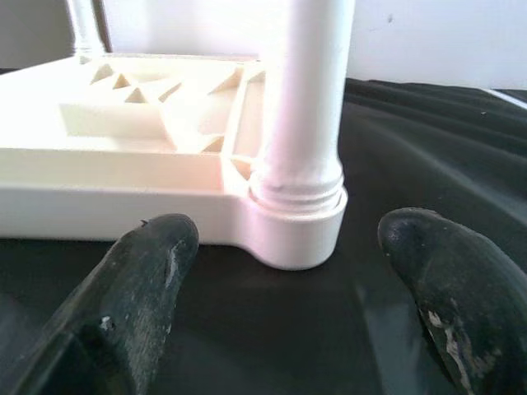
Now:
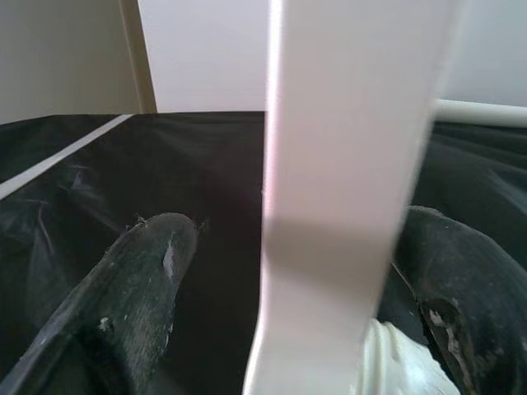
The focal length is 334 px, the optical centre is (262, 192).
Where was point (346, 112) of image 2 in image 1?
out of view
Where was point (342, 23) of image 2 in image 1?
out of view
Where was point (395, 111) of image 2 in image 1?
out of view
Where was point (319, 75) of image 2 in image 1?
out of view
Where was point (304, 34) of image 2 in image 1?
out of view
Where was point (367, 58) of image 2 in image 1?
out of view
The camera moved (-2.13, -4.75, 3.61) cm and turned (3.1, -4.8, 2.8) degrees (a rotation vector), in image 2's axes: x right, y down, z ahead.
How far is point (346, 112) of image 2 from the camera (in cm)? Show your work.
Same point in image 1: out of view, so can't triangulate
Depth by eye ≈ 7.1 cm
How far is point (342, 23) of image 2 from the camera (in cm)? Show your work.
Same point in image 1: out of view, so can't triangulate
Depth by eye ≈ 6.4 cm
